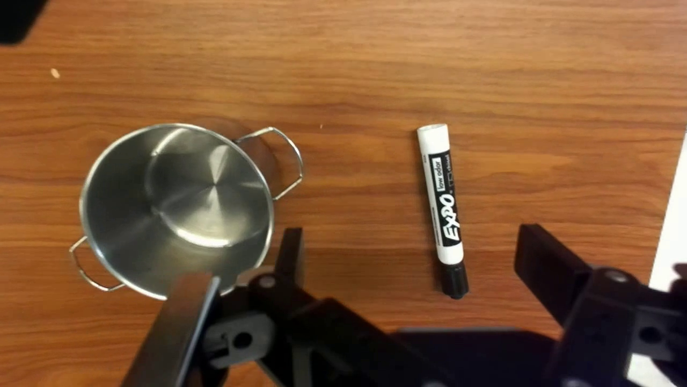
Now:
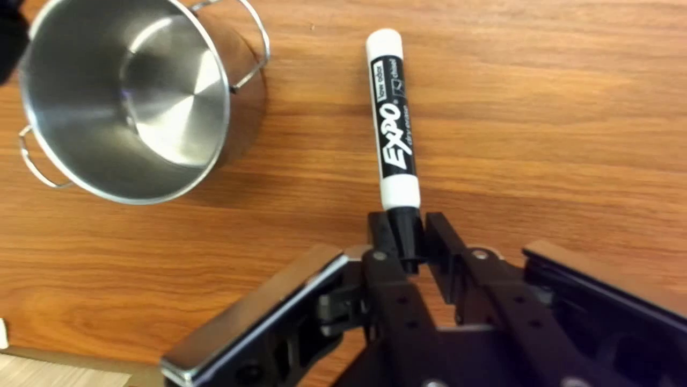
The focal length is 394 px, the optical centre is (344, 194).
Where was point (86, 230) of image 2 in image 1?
[108, 309]
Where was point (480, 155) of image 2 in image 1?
[460, 220]
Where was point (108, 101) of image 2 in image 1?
[138, 200]
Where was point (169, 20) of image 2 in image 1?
[191, 124]
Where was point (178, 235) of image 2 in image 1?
hidden
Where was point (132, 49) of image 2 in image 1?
[155, 153]
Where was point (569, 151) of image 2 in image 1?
[528, 214]
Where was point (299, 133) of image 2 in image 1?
[310, 212]
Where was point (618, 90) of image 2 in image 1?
[562, 167]
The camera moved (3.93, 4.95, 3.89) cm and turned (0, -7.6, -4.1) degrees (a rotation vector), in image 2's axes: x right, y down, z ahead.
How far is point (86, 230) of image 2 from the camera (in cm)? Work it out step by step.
Match in image 1: (108, 309)
Lens distortion: small
With the camera's turn undone = (108, 309) rotated by (0, 7.6, 4.1) degrees = (167, 287)
Shift in x = 167 - 86 = 81 px
Pixels from centre = 167 - 344 = -177 px
Depth = (focal length * move right - pixels from centre * move ahead) / shift = (394 * 3.93 - (-177) * 3.89) / 81 = (1548.42 - (-688.53)) / 81 = 2236.95 / 81 = 27.6 cm
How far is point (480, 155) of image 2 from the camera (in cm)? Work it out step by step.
Match in image 1: (460, 220)
Lens distortion: small
With the camera's turn undone = (460, 220) rotated by (0, 7.6, 4.1) degrees = (517, 232)
Shift in y = 232 - 155 = 77 px
Pixels from centre = 232 - 194 = 38 px
Depth = (focal length * move down - pixels from centre * move ahead) / shift = (394 * 4.95 - 38 * 3.89) / 77 = (1950.3 - 147.82) / 77 = 1802.48 / 77 = 23.4 cm
